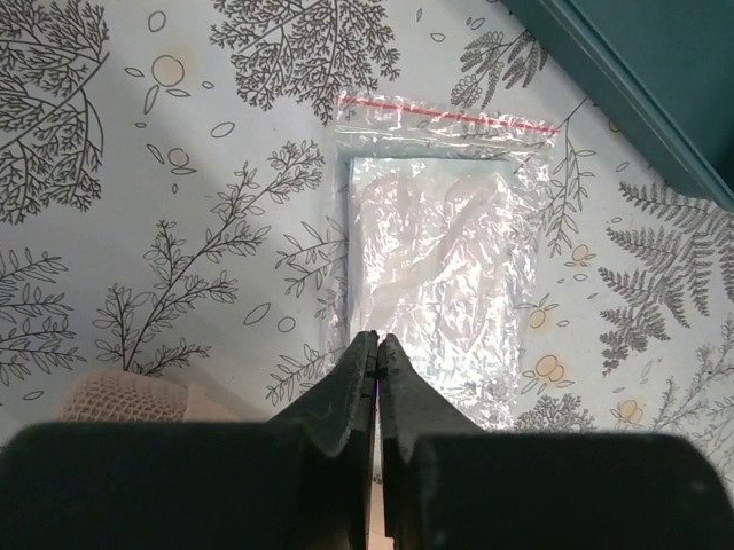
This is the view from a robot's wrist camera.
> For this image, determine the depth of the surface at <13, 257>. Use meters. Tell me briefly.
About 0.152m.
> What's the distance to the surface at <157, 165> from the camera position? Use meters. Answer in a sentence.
I'd say 0.157m.
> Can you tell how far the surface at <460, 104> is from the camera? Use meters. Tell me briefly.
0.180m from the camera.
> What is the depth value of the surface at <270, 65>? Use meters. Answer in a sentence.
I'd estimate 0.159m.
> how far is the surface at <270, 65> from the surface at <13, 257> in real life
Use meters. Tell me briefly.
roughly 0.098m
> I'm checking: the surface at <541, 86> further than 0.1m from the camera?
Yes
